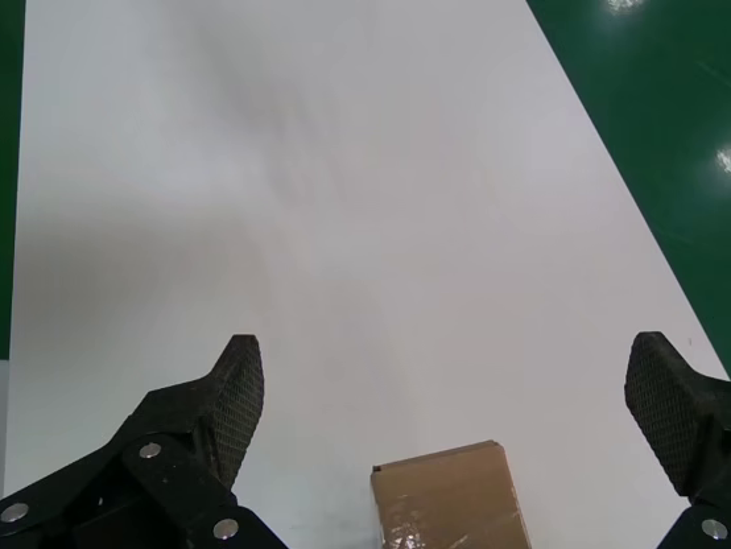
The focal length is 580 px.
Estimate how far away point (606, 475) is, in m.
0.43
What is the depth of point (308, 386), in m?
0.47
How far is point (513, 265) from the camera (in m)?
0.51
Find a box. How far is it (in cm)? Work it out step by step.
Position in the image: (447, 508)
Endpoints: (383, 537), (518, 507)
Size in pixels = √((518 − 383)² + (537 − 507)²) = 138 px
Real size ≈ 5.0 cm
Distance = focal length × real size / size in pixels = 580 × 5.0 / 138 = 21.0 cm
